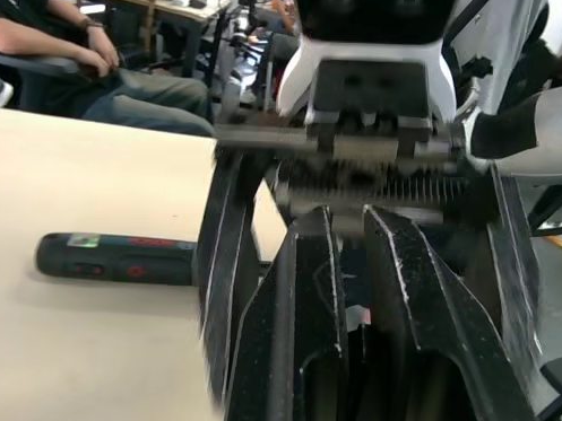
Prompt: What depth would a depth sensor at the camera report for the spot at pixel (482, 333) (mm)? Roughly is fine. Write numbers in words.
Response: sixty millimetres

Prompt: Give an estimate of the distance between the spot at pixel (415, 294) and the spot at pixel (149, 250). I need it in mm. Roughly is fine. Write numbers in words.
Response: three hundred thirty-three millimetres

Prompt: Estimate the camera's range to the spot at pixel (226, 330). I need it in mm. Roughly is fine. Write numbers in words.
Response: ninety-seven millimetres

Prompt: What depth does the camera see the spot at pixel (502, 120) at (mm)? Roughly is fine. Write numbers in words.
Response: three hundred three millimetres

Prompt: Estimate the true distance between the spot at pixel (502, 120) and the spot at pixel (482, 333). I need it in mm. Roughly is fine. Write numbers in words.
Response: two hundred eighty-seven millimetres

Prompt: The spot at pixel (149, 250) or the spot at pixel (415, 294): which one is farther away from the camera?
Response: the spot at pixel (149, 250)

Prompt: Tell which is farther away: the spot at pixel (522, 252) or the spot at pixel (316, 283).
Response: the spot at pixel (522, 252)

